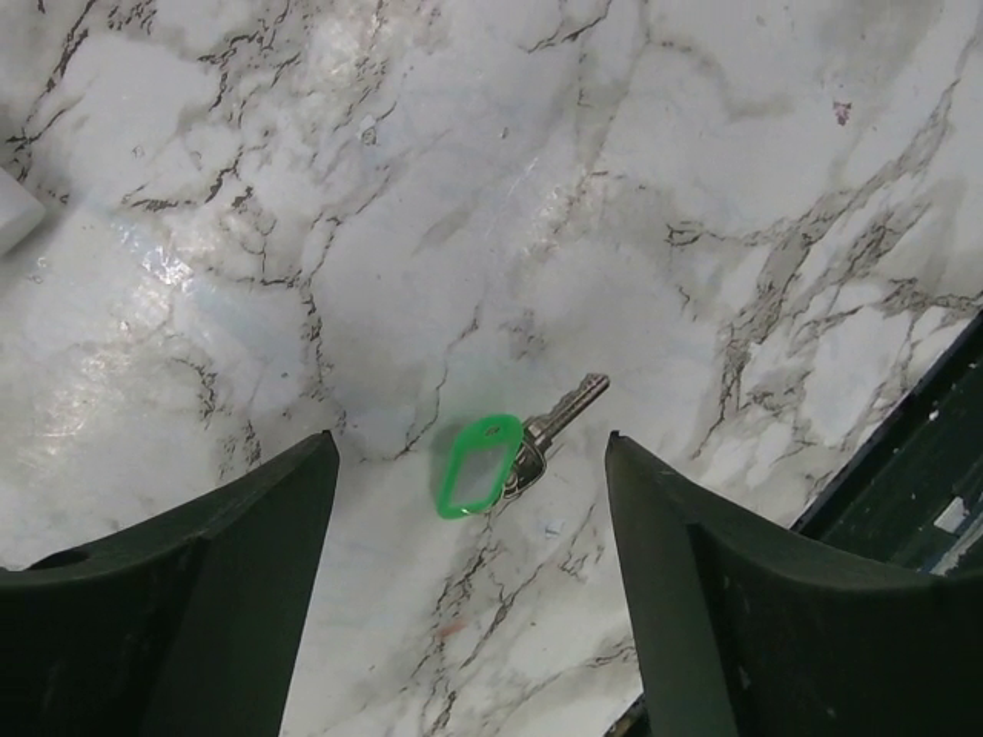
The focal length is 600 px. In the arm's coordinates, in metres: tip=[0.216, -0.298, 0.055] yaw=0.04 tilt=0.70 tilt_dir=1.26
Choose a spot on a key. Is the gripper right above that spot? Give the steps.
Key: pixel (479, 464)
Spot straight below the gripper: (439, 407)
Error right in the image ≈ 0.013 m
Error up in the image ≈ -0.021 m
Image right, in the arm's axes = (cos(yaw), sin(yaw)) = (cos(0.04), sin(0.04)) = (0.999, 0.040)
Image up, in the arm's axes = (-sin(yaw), cos(yaw)) = (-0.040, 0.999)
Move = error right * image right + error up * image up = 0.013 * (0.999, 0.040) + (-0.021) * (-0.040, 0.999) = (0.014, -0.020) m
Goal = tip + move = (0.216, -0.298) + (0.014, -0.020) = (0.230, -0.318) m
Length of the move = sqrt(0.014^2 + (-0.020)^2) = 0.024 m
Lined up (within 0.02 m)? 0.024 >= 0.02, so no
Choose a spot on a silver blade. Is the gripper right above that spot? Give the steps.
Silver blade: pixel (572, 404)
Spot straight below the gripper: (439, 407)
Error right in the image ≈ 0.045 m
Error up in the image ≈ -0.003 m
Image right, in the arm's axes = (cos(yaw), sin(yaw)) = (cos(0.04), sin(0.04)) = (0.999, 0.040)
Image up, in the arm's axes = (-sin(yaw), cos(yaw)) = (-0.040, 0.999)
Move = error right * image right + error up * image up = 0.045 * (0.999, 0.040) + (-0.003) * (-0.040, 0.999) = (0.045, -0.001) m
Goal = tip + move = (0.216, -0.298) + (0.045, -0.001) = (0.261, -0.299) m
Length of the move = sqrt(0.045^2 + (-0.001)^2) = 0.045 m
Lined up (within 0.02 m)? 0.045 >= 0.02, so no
